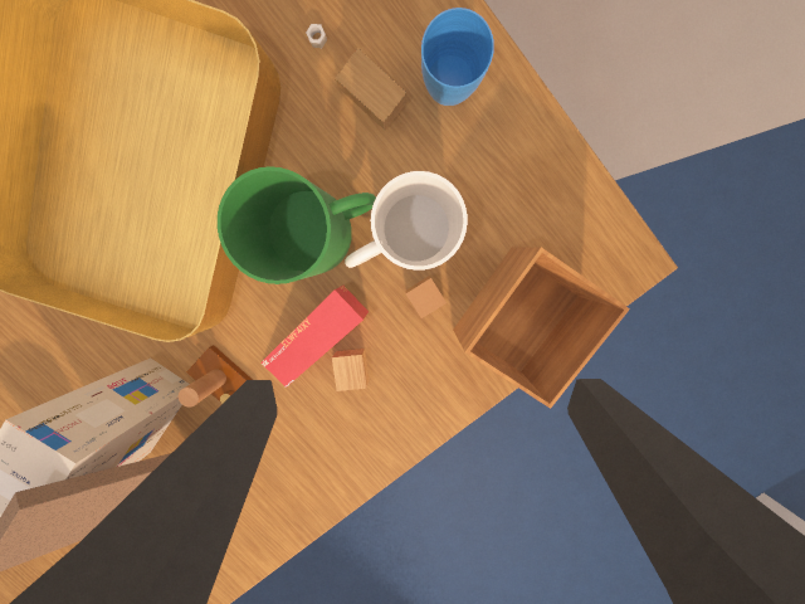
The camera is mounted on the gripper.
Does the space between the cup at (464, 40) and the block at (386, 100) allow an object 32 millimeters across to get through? no
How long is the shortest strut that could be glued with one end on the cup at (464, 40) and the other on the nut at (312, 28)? 99 millimeters
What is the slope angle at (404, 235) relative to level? 0 deg
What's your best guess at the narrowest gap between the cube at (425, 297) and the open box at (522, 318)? 28 millimeters
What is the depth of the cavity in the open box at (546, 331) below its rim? 78 millimeters
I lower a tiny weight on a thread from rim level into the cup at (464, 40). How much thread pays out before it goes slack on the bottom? 53 millimeters
